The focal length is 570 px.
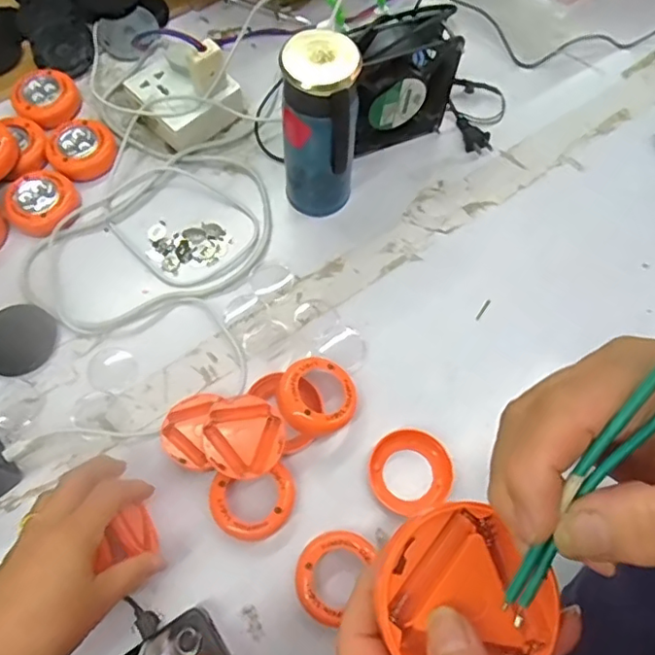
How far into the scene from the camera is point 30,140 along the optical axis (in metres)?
0.577

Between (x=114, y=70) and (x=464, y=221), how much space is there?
42.1cm

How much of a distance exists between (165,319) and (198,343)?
0.134 ft

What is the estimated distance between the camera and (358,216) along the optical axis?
58.5 centimetres

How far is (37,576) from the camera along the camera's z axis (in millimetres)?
331

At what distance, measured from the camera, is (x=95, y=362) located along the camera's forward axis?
0.509 meters

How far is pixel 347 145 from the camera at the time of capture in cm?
47.8

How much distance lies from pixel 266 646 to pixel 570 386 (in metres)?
0.354

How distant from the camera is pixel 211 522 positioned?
1.489 ft

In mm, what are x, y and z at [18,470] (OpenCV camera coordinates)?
(-252, 117, 467)

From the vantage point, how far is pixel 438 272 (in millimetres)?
547

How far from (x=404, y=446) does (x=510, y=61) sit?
1.490 ft

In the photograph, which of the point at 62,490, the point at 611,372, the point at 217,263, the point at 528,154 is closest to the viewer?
the point at 611,372

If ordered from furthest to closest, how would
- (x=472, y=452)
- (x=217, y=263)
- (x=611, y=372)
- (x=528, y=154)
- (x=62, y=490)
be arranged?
(x=528, y=154) > (x=217, y=263) > (x=472, y=452) > (x=62, y=490) > (x=611, y=372)

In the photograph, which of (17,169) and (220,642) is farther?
(17,169)

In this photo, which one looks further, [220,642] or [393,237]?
[393,237]

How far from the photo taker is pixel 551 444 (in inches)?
6.38

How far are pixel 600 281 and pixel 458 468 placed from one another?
0.238 m

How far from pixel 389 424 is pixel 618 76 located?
19.34 inches

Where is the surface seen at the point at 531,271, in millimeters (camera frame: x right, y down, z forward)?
(198, -54, 555)

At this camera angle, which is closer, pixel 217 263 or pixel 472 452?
pixel 472 452

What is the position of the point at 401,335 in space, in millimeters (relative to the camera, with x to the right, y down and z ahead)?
(68, 8, 524)

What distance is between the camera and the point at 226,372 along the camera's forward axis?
0.506m
